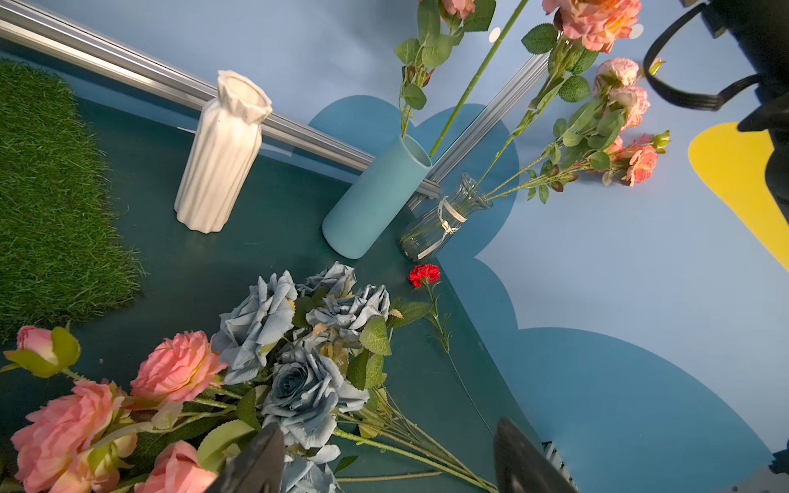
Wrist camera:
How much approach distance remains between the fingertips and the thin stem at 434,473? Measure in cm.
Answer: 16.1 cm
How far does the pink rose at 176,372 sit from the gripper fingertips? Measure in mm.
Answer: 198 mm
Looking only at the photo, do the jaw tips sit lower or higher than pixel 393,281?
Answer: Lower
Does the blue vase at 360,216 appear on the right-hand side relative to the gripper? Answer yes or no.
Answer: No
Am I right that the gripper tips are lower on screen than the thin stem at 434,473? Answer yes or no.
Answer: No
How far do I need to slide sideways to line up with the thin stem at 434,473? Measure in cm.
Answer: Right by 6.3 cm
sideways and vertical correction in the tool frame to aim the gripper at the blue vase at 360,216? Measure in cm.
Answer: Left by 4.8 cm, down by 4.9 cm
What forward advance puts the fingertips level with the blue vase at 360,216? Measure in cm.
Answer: 37.6 cm
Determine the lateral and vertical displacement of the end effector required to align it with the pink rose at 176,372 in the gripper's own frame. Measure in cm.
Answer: Left by 16.1 cm, down by 7.2 cm
